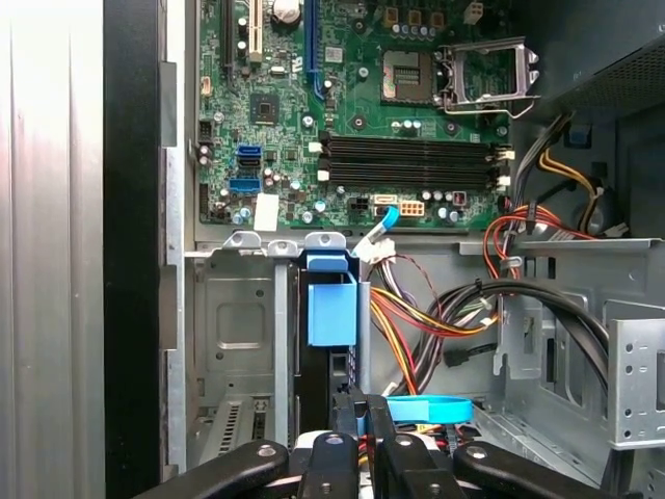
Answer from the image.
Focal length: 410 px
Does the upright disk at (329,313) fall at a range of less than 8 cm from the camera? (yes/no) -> no
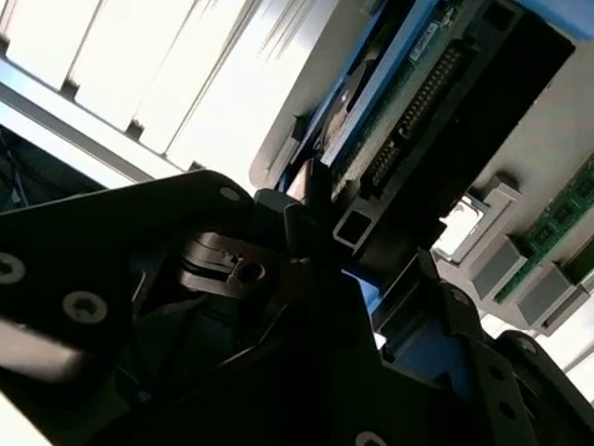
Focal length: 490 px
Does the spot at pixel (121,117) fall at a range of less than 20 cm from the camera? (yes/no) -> no
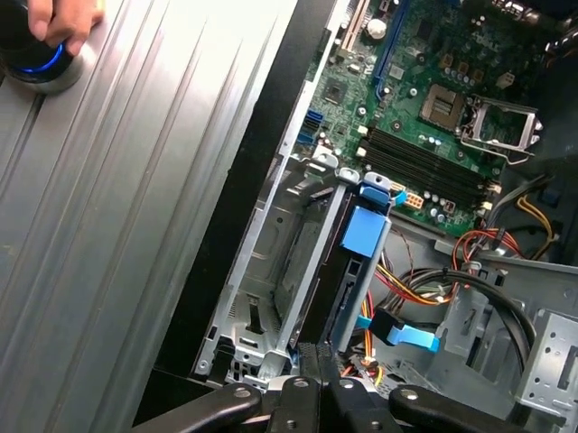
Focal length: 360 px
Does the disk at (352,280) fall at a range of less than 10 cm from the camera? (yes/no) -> no
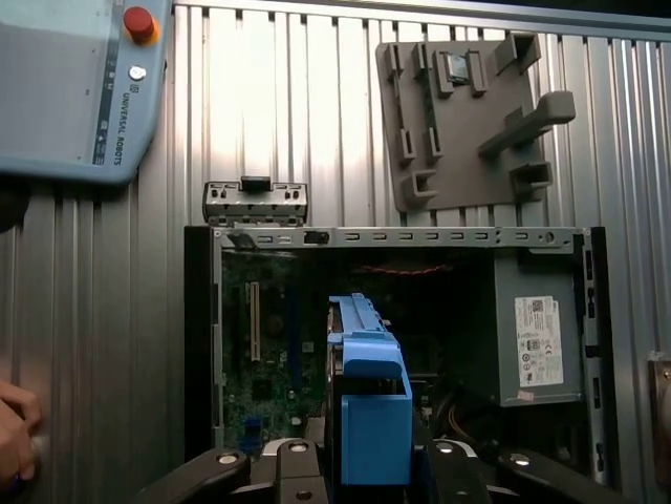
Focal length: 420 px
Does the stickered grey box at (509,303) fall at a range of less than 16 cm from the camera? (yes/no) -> no
